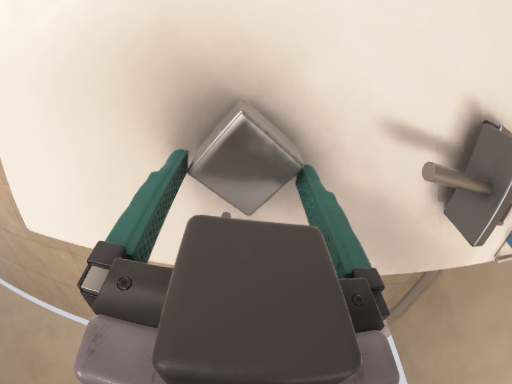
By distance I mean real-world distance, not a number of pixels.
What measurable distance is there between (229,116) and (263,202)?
61mm

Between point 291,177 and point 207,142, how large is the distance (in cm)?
5.8

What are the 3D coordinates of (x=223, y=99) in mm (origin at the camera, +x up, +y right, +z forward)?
(65, -23, 154)

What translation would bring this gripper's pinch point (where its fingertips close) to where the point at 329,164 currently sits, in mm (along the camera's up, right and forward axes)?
(4, 70, 16)

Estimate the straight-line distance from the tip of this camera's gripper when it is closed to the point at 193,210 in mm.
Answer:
70

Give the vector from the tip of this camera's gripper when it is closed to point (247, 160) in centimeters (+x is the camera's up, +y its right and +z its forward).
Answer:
(0.1, 0.4, -2.9)

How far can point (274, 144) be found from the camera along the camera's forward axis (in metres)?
0.134

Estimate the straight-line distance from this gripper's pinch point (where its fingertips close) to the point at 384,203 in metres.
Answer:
0.146

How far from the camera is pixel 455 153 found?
0.580ft

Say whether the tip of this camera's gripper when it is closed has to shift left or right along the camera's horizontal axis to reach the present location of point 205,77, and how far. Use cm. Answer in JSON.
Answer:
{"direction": "left", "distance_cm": 2.6}

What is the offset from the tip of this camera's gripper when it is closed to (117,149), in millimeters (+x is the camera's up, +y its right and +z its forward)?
(17, -108, 2)

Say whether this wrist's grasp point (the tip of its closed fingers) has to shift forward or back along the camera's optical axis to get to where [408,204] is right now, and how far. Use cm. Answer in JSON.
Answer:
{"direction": "forward", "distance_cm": 4.2}

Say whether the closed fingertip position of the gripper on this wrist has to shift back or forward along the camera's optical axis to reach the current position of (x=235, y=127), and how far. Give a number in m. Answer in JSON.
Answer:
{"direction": "back", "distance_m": 0.040}

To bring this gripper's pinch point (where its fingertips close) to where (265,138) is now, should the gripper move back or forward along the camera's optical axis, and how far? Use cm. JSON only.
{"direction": "back", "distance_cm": 3.6}

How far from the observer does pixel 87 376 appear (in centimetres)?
2.9

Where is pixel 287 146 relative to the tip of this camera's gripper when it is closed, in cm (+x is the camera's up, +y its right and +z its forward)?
(1.0, 2.9, -2.6)

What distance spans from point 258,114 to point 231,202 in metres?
0.062

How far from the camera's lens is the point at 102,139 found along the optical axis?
16.4cm

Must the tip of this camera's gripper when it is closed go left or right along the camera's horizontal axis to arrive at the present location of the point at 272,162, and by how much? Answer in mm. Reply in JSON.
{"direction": "right", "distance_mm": 19}

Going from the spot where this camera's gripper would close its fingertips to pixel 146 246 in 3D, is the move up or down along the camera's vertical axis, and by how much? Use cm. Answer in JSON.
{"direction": "down", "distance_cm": 4.1}
